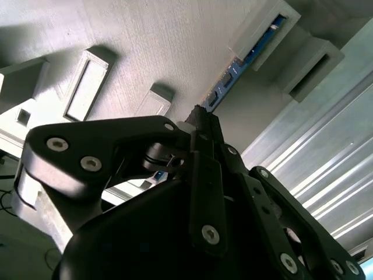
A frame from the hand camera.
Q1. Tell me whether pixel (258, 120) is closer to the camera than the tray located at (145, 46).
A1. no

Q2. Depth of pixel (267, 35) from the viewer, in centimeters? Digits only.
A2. 12.4

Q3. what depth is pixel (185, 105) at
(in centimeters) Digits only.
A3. 17.1

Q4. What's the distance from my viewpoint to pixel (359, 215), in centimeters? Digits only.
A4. 23.0

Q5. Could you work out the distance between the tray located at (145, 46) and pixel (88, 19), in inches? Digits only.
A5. 1.5

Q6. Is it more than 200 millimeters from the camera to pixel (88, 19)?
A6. no

